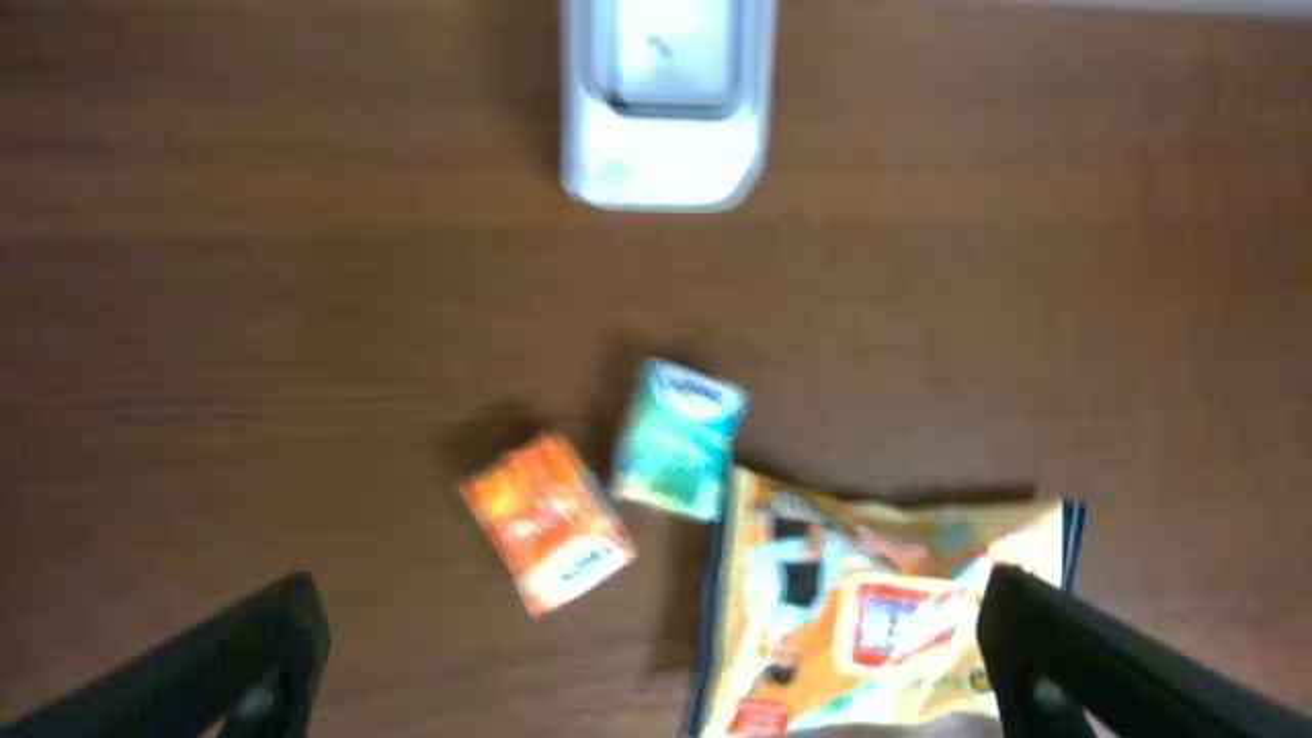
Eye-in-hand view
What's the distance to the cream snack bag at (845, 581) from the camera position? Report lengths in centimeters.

32.4

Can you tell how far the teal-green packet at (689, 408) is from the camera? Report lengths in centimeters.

33.3

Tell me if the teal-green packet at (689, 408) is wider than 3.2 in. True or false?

false

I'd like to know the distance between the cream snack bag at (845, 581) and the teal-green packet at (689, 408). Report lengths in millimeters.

113

